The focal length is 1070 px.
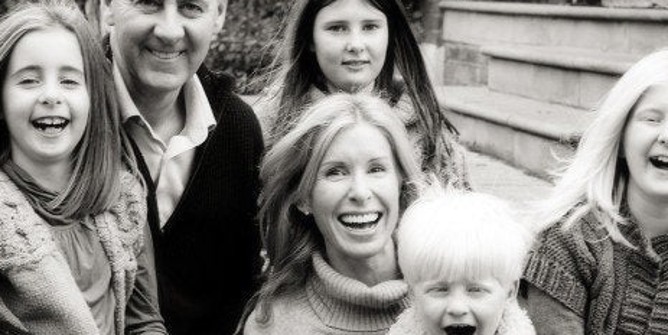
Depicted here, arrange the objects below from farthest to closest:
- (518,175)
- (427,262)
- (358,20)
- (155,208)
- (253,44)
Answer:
(253,44), (518,175), (358,20), (155,208), (427,262)

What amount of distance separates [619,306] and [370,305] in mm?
563

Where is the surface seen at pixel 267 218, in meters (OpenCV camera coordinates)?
(-0.16, 0.12, 2.57)

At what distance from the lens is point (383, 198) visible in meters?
2.39

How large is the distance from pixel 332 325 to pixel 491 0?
4939 mm

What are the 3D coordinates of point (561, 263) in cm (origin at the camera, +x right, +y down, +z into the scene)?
(52, 22, 242)

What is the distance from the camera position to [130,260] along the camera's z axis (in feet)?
7.51

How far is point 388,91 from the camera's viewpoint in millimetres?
3148

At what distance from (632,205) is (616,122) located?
198 millimetres

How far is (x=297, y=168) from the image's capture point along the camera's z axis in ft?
8.20

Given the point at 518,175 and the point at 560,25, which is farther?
the point at 560,25

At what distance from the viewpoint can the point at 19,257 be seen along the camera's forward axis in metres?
2.07

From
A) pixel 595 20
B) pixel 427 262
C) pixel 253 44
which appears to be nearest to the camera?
pixel 427 262

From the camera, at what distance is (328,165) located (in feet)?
7.99

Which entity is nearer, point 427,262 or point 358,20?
point 427,262

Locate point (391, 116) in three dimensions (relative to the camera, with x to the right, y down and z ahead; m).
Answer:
(0.14, -0.12, 2.53)

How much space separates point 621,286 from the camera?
242 centimetres

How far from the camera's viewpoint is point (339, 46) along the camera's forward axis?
3.02 m

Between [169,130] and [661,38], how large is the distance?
3054 millimetres

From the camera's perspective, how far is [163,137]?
102 inches

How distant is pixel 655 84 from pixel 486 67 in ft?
14.3

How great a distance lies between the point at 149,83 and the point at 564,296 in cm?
107

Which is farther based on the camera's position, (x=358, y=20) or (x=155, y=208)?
(x=358, y=20)
